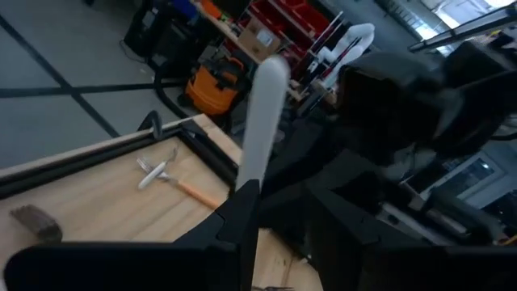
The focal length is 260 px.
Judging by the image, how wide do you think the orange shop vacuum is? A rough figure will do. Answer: 0.5 metres, roughly.
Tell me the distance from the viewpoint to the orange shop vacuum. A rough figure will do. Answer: About 2.5 metres.
